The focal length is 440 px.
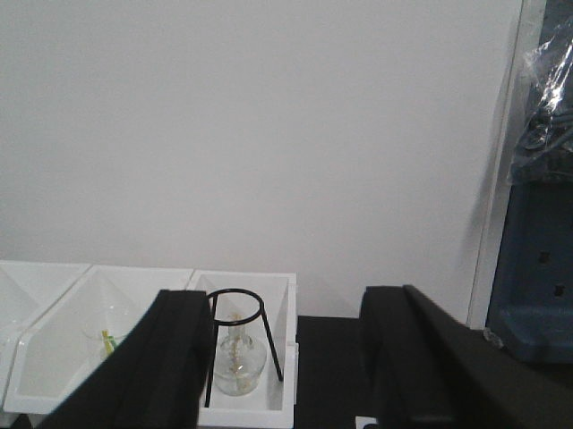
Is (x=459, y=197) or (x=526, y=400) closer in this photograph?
(x=526, y=400)

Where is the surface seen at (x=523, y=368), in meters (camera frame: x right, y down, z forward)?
(0.042, 0.029, 0.078)

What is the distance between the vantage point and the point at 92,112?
0.679m

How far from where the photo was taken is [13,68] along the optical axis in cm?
66.5

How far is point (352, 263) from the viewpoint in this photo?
0.737 metres

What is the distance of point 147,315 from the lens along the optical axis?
0.100m

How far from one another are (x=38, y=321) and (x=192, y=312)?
54.4 cm

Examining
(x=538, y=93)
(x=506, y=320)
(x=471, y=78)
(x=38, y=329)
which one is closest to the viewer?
(x=38, y=329)

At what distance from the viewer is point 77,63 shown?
658mm

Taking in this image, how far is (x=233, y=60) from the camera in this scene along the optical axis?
645 mm

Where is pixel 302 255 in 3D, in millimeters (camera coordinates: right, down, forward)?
(31, 89, 737)

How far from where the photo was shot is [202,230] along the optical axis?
732mm

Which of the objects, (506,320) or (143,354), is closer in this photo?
(143,354)

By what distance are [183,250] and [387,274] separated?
0.344m

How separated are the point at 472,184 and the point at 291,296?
1.078 ft

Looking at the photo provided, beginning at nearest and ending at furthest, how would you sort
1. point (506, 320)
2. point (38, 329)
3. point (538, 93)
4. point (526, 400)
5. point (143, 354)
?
1. point (526, 400)
2. point (143, 354)
3. point (38, 329)
4. point (538, 93)
5. point (506, 320)

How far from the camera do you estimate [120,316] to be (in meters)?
0.688

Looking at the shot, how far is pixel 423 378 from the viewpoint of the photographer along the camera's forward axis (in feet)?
0.265

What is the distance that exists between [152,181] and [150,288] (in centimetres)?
16.8

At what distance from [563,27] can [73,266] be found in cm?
77.5

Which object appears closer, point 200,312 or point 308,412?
point 200,312

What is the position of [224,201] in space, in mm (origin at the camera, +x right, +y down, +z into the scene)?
(-96, 0, 714)

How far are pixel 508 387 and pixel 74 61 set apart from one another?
28.33 inches
